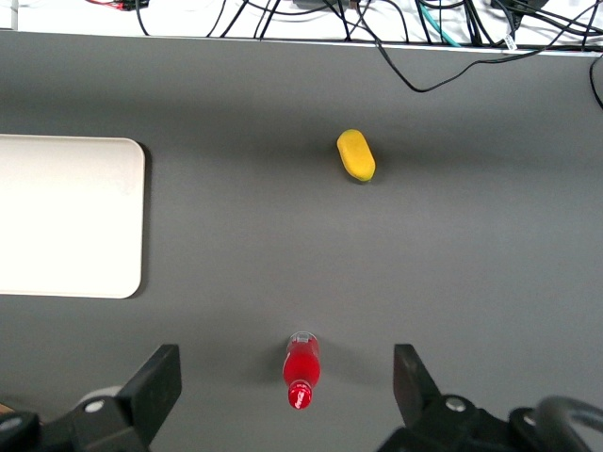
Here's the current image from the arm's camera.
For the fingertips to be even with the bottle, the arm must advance 0.313 m.
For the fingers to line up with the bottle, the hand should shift 0.004 m right.
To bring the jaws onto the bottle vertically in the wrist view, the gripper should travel 0.171 m down.
